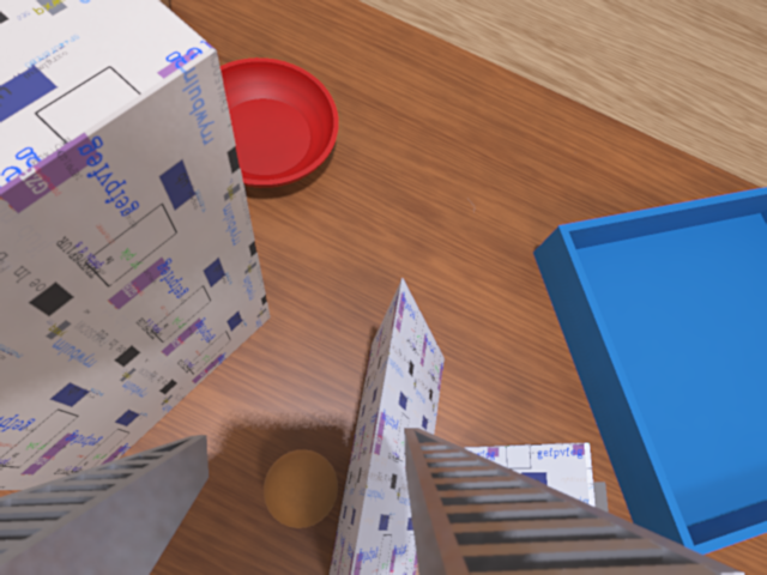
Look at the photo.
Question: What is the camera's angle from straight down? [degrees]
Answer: 22

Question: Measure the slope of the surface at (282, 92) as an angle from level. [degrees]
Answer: 35

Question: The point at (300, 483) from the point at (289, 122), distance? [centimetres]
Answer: 25

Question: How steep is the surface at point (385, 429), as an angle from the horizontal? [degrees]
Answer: 68

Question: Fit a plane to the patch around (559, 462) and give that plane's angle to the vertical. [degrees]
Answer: 35

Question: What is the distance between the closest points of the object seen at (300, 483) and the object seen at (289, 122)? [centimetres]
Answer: 17

